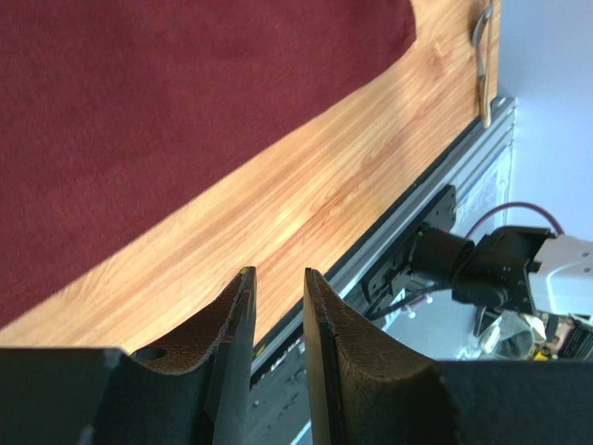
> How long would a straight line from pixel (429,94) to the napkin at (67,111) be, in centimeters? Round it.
37 centimeters
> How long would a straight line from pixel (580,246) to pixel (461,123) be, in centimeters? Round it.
22 centimeters
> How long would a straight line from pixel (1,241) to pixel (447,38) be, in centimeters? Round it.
44 centimeters
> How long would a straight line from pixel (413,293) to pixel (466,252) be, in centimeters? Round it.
9 centimeters
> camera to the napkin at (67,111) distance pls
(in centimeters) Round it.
19 centimeters
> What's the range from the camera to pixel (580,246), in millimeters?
371 millimeters
